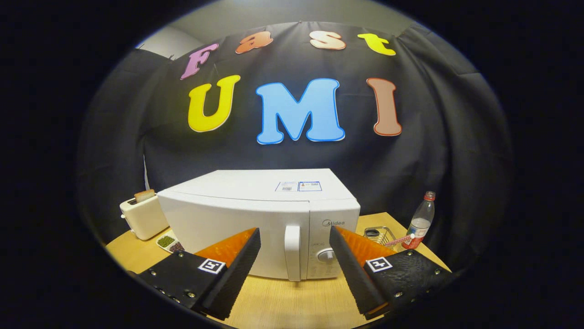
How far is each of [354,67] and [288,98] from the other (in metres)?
0.348

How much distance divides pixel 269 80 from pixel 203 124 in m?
0.378

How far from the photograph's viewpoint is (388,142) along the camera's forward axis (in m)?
0.504

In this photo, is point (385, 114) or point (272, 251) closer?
point (272, 251)

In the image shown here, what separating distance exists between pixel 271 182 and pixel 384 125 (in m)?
0.501

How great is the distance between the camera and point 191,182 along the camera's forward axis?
0.987 feet

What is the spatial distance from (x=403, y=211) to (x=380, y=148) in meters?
0.347

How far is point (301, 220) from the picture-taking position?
18.5cm

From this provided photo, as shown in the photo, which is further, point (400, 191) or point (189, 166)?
point (189, 166)

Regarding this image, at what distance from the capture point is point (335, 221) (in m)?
0.182

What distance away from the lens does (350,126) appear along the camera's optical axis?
1.708 feet

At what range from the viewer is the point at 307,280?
23.8 centimetres

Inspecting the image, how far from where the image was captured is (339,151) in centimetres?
54.5

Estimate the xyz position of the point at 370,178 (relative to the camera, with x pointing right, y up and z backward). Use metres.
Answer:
(0.292, -0.035, -0.539)

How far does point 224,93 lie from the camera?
54.3 centimetres

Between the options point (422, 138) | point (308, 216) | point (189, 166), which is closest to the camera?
point (308, 216)

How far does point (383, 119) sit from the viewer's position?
1.611 ft

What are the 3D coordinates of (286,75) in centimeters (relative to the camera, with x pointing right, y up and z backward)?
(-4.2, 46.2, -51.0)

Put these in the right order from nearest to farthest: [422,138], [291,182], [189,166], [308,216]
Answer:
[308,216], [291,182], [422,138], [189,166]

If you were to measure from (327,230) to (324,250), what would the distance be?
4.7 cm

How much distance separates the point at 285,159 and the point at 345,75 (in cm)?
48.6

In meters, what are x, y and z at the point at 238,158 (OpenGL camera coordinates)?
(-0.240, 0.057, -0.593)
